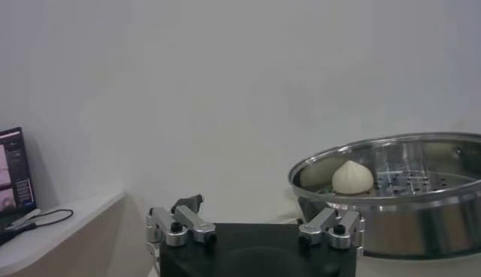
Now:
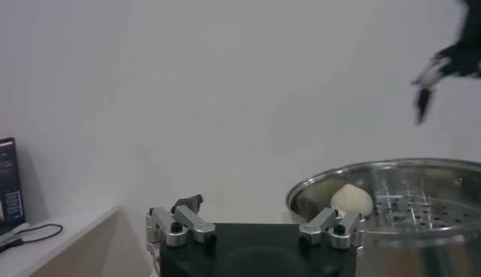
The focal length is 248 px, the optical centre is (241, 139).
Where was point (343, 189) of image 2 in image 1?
[344, 166]
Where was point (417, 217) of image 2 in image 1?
[416, 190]
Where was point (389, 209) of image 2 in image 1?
[389, 184]
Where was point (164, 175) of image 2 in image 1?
[168, 160]
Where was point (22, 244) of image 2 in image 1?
[35, 228]
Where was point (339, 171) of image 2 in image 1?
[340, 150]
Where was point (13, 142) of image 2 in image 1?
[20, 132]
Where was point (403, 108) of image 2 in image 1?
[403, 86]
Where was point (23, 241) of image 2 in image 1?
[36, 225]
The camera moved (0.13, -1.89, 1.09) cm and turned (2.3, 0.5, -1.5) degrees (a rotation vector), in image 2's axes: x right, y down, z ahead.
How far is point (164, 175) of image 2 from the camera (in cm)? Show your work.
Same point in image 1: (168, 160)
Lens distortion: small
Without the rotation = (168, 160) rotated by (-2.3, -0.5, 1.5) degrees = (165, 168)
Disparity in y = 168 - 175 = -7 px, too small to triangulate
Depth by eye ≈ 71.4 cm
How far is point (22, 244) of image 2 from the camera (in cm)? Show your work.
Same point in image 1: (35, 228)
Lens distortion: small
Without the rotation = (35, 228) rotated by (-2.3, -0.5, 1.5) degrees = (26, 235)
Disparity in y = 235 - 244 = -9 px, too small to triangulate
Depth by eye ≈ 56.3 cm
